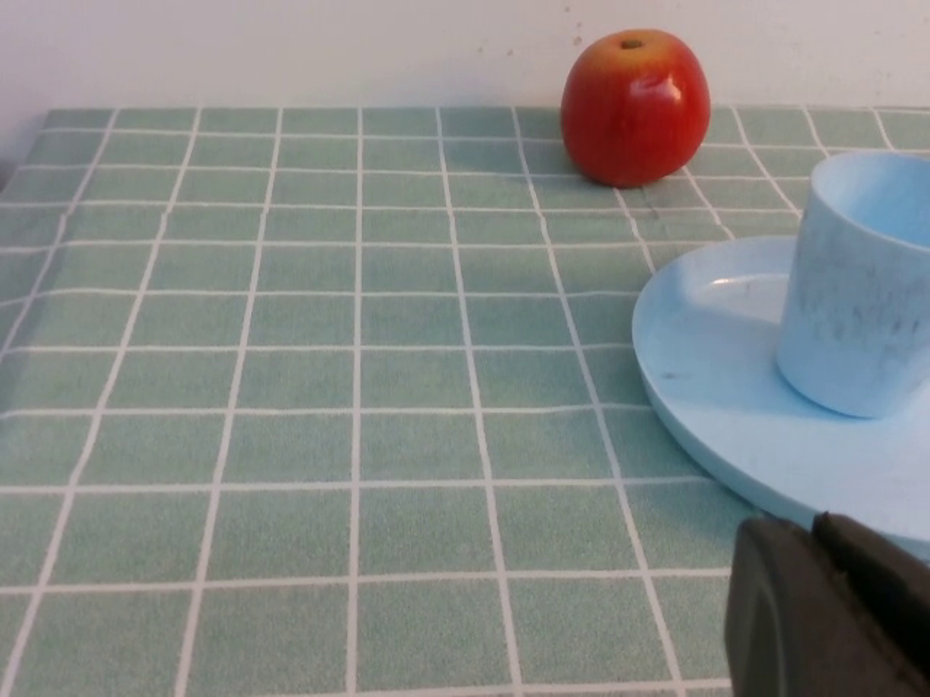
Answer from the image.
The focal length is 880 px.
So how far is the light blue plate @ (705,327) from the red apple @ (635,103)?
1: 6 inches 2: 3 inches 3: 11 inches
1
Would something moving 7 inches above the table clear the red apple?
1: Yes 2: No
1
